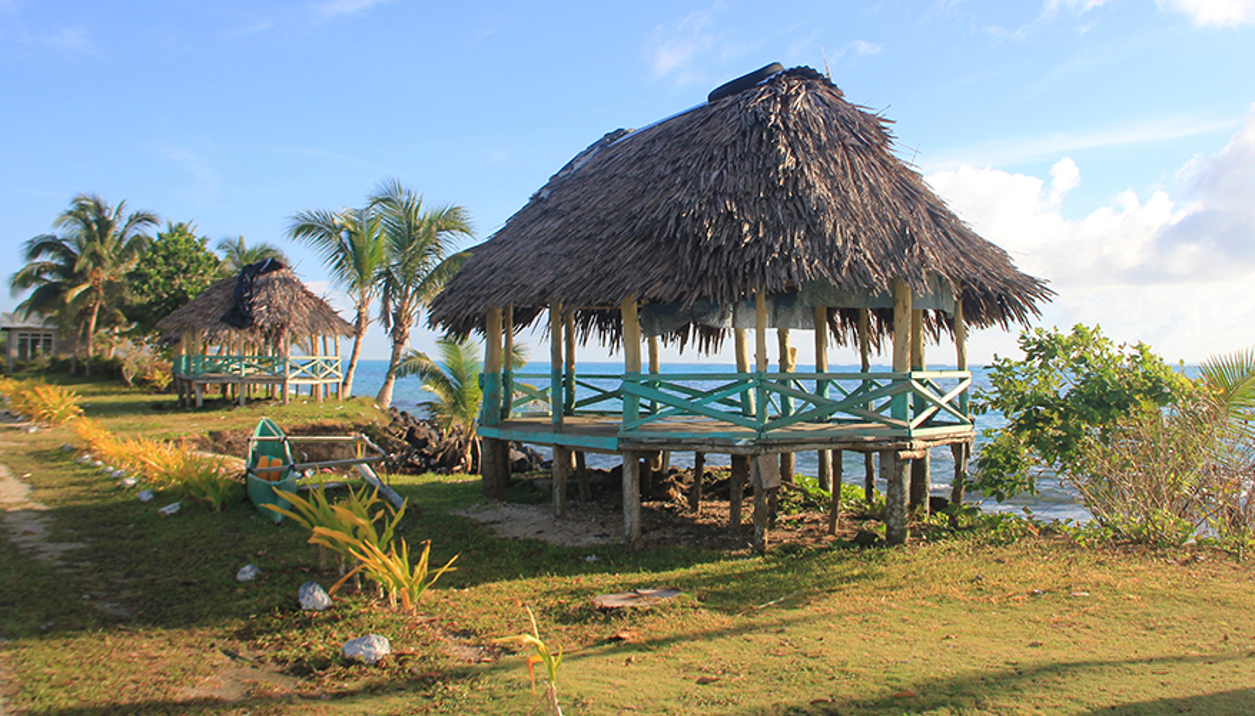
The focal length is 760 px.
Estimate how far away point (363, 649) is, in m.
4.879
